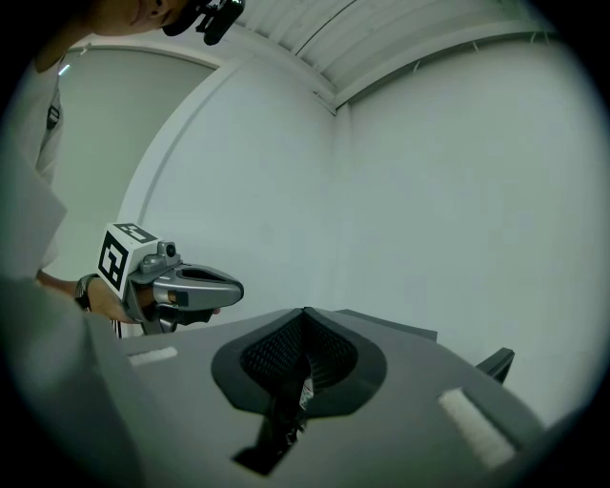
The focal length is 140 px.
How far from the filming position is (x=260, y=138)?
67.4 centimetres

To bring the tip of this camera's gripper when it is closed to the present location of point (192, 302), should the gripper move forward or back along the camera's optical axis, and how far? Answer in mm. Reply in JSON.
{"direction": "forward", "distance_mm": 21}

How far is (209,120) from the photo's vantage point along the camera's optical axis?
503mm

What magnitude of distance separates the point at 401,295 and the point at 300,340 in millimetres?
624

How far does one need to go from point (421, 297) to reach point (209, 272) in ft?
2.287

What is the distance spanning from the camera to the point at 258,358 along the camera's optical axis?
0.198 ft

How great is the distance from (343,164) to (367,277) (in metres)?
0.764

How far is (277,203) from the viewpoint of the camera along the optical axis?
2.367 feet

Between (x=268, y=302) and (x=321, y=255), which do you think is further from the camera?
(x=321, y=255)

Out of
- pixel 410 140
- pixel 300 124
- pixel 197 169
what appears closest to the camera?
pixel 197 169

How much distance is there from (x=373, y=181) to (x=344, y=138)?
0.510m

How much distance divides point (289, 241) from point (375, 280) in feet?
1.550

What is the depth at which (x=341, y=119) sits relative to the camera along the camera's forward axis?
1.043 meters

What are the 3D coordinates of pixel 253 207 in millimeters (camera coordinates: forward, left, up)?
(641, 250, 158)

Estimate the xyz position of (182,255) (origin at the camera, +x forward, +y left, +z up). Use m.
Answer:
(0.451, 0.475, -0.058)

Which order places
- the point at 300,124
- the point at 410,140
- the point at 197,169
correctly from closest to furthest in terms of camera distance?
the point at 197,169 → the point at 410,140 → the point at 300,124

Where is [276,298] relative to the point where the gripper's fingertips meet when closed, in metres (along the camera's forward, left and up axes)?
(0.576, 0.141, -0.236)

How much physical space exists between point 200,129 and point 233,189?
1.161 ft

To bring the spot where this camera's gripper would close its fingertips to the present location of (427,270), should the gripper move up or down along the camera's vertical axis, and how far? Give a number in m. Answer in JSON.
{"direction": "down", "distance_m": 0.066}

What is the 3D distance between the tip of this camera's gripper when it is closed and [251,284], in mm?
579

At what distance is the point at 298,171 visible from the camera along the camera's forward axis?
0.818 metres

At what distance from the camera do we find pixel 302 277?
0.786 metres

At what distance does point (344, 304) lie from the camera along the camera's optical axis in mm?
721

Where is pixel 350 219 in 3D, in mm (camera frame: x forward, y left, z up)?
(815, -256, 124)

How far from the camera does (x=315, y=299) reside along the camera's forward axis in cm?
83.9

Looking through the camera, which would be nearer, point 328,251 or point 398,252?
point 398,252

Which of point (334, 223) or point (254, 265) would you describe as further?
point (334, 223)
